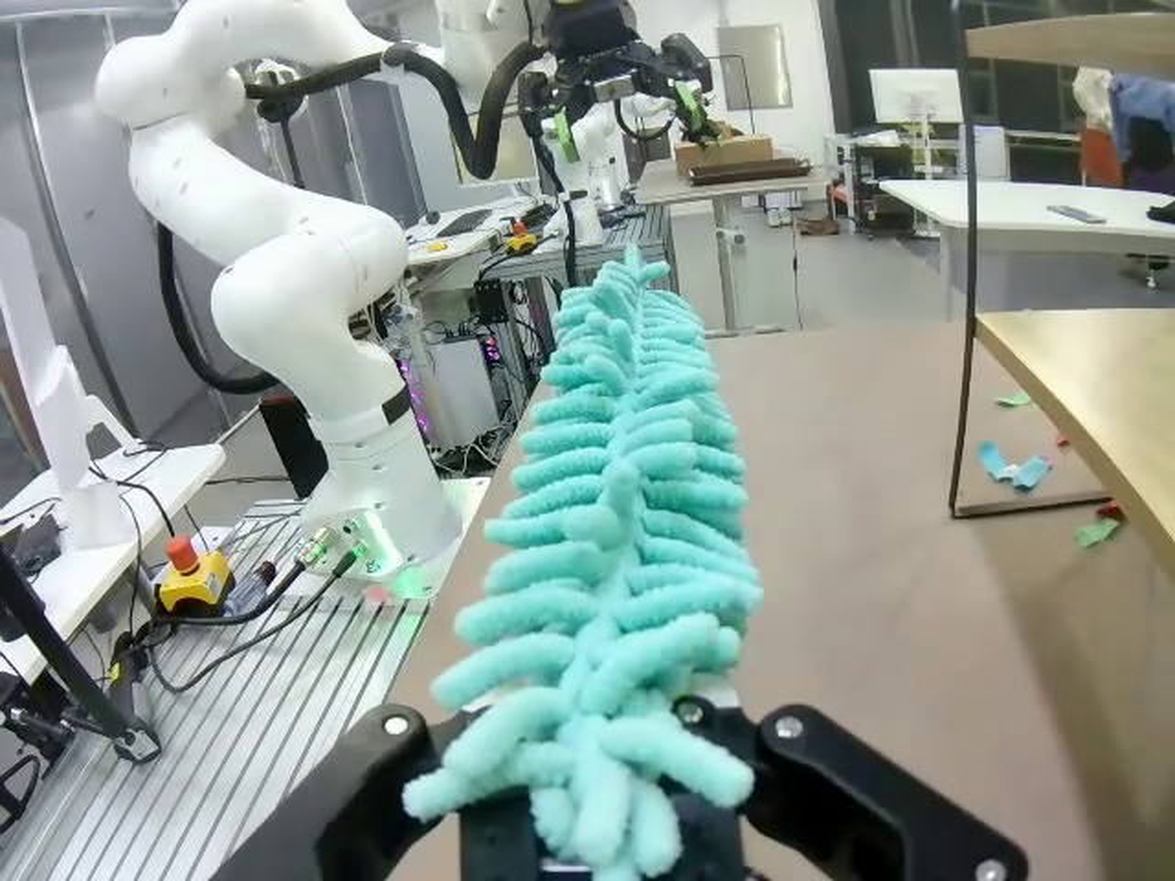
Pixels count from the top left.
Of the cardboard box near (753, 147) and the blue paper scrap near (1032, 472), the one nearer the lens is the blue paper scrap.
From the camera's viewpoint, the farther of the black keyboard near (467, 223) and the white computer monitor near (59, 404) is the black keyboard.
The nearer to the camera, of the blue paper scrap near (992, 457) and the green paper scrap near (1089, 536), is the green paper scrap.
